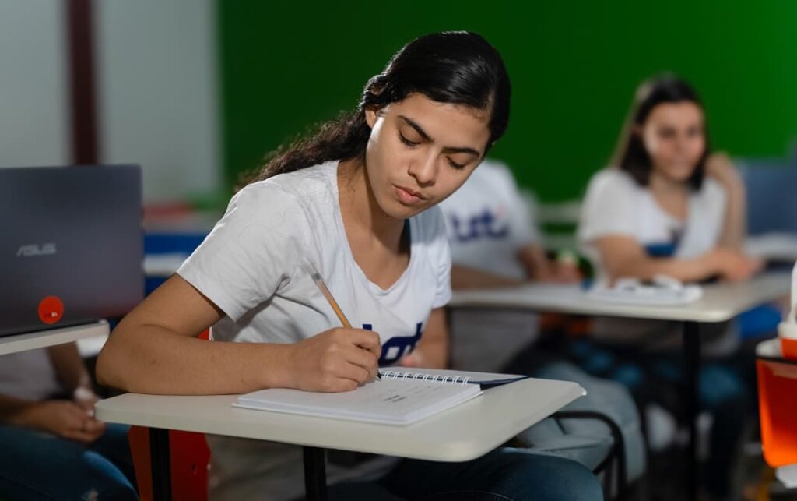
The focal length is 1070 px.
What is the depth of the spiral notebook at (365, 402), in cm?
139.7
